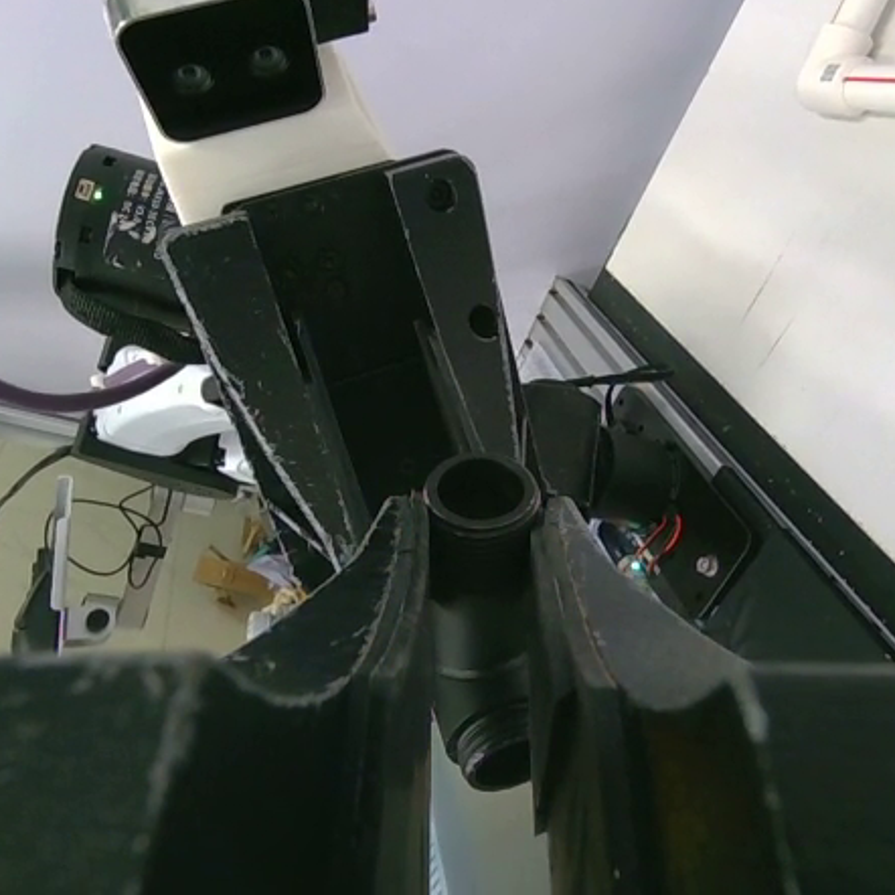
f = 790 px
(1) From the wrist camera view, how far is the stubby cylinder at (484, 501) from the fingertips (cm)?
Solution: 0.6 cm
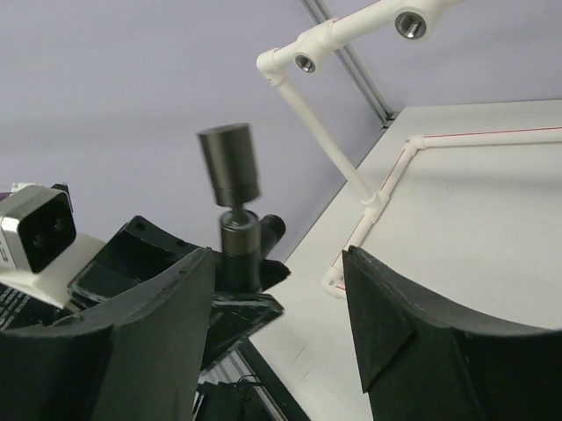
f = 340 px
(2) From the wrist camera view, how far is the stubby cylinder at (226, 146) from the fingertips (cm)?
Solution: 6.1 cm
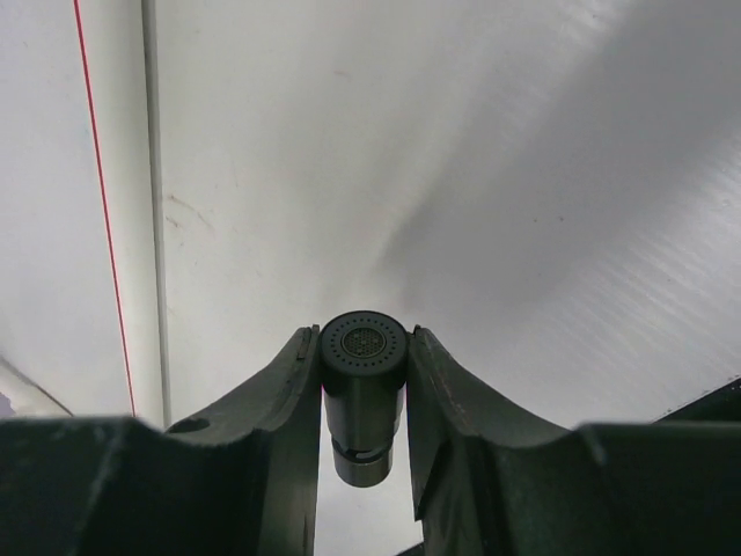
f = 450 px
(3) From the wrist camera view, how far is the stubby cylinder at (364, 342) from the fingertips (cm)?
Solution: 2.1 cm
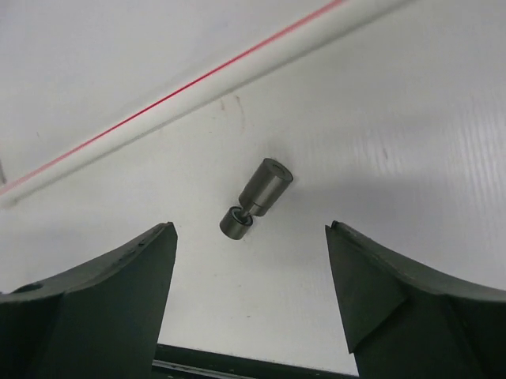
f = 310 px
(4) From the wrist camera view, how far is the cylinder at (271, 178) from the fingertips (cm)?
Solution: 8.5 cm
